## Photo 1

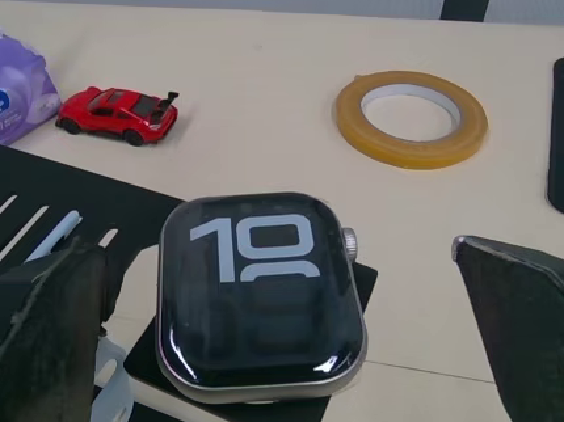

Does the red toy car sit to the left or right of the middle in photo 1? Left
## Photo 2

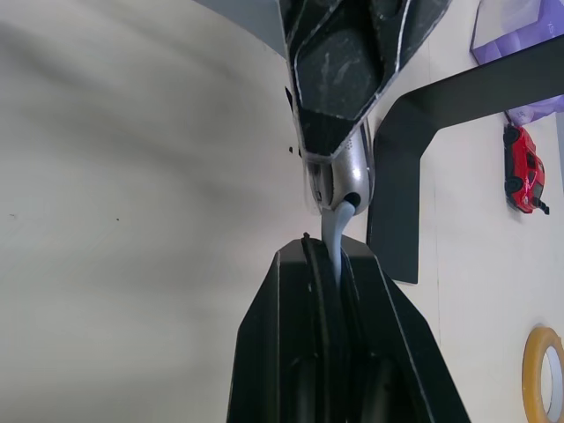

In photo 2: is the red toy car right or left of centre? Right
